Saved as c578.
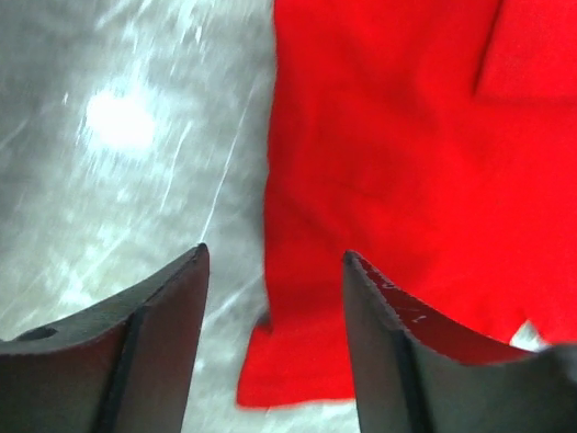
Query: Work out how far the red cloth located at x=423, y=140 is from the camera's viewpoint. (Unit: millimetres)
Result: ~208mm
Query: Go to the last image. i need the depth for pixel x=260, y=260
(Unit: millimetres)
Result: ~226mm
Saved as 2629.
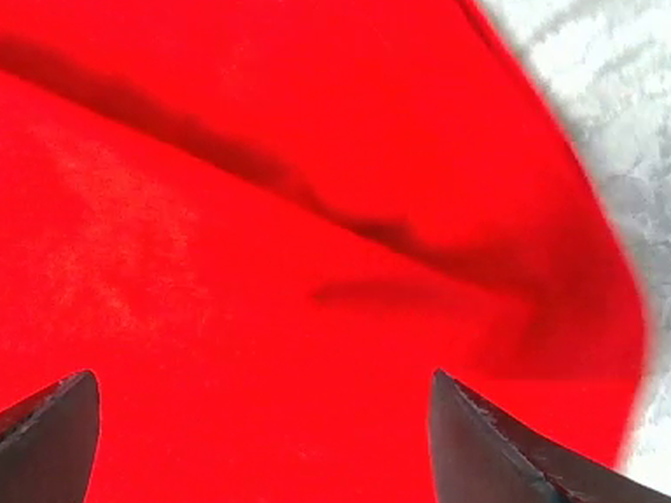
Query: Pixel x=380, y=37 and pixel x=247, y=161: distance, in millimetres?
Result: ~45mm
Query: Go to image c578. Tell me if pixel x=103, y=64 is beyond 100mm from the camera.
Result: yes
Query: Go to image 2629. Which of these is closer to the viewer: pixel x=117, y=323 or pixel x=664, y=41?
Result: pixel x=664, y=41
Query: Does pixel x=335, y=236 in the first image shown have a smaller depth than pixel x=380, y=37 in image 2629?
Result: no
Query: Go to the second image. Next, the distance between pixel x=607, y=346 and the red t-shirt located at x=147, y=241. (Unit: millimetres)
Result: ~121mm
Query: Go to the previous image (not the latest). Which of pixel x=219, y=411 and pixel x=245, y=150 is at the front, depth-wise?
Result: pixel x=245, y=150
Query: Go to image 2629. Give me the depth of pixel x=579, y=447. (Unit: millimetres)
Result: ~174mm
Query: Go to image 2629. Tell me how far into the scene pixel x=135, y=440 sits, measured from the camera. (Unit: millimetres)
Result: ~219mm
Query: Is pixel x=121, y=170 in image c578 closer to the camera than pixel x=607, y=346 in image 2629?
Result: no
